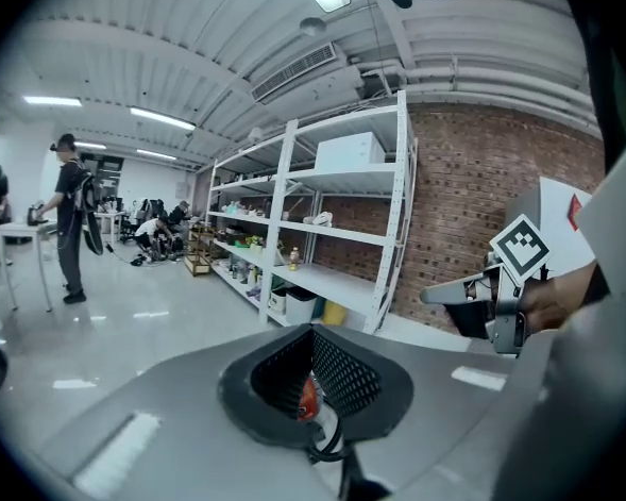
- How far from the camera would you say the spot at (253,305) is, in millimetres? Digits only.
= 1785
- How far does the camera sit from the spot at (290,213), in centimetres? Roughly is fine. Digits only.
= 212
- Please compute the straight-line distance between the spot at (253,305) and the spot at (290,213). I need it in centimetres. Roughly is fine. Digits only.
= 127
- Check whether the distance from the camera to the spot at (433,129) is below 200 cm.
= yep
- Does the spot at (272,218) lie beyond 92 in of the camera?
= nope
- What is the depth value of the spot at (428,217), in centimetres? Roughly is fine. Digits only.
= 121
